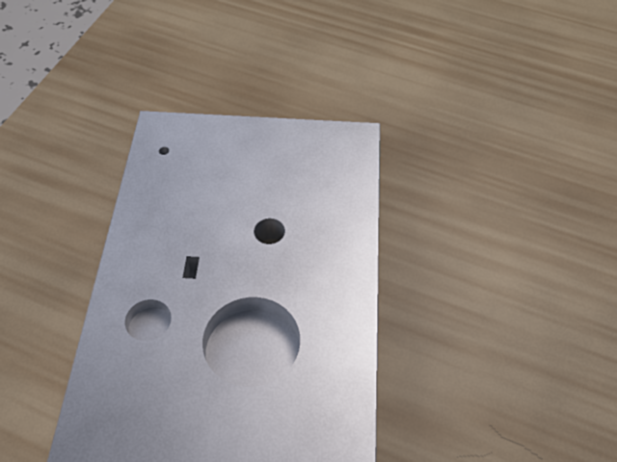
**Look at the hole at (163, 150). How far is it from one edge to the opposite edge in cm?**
0.4

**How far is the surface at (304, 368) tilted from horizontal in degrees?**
0

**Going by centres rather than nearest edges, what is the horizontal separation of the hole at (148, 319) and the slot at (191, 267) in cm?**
2.4

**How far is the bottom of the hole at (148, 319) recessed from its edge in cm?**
0.6

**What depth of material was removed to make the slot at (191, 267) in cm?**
1.0

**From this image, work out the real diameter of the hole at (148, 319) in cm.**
1.6

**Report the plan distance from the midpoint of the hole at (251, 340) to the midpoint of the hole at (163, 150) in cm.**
9.0

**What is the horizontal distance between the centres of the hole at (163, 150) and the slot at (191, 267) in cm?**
5.6

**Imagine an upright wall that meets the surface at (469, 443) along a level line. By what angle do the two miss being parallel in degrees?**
90

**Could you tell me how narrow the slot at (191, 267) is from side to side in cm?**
0.5

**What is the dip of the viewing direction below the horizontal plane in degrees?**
56

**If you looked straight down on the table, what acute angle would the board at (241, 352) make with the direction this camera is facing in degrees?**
3

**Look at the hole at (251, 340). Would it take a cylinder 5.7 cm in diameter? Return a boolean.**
false

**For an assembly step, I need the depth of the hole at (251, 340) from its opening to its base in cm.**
1.0

